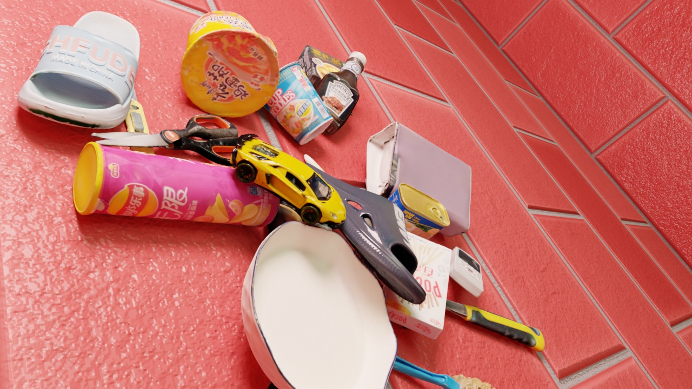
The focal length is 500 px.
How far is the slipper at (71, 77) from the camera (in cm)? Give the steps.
Edge pixels: (19, 90), (133, 90)
Physical span across the line of sight ≈ 13.6 cm
Apparent span = 133 − 19 = 114 px
Depth = focal length × physical span ÷ apparent span = 500 × 13.6 ÷ 114 = 59.6 cm
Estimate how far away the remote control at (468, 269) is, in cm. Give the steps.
Edge pixels: (455, 247), (478, 296)
Physical span across the line of sight ≈ 9.2 cm
Apparent span = √((478 − 455)² + (296 − 247)²) = 54 px
Depth = focal length × physical span ÷ apparent span = 500 × 9.2 ÷ 54 = 85.2 cm
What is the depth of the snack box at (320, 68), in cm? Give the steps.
Edge pixels: (307, 45), (327, 74)
Physical span across the line of sight ≈ 7.2 cm
Apparent span = √((327 − 307)² + (74 − 45)²) = 35 px
Depth = focal length × physical span ÷ apparent span = 500 × 7.2 ÷ 35 = 102.9 cm
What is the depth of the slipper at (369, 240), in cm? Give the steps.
Edge pixels: (310, 164), (418, 304)
Physical span across the line of sight ≈ 23.4 cm
Apparent span = √((418 − 310)² + (304 − 164)²) = 177 px
Depth = focal length × physical span ÷ apparent span = 500 × 23.4 ÷ 177 = 66.1 cm
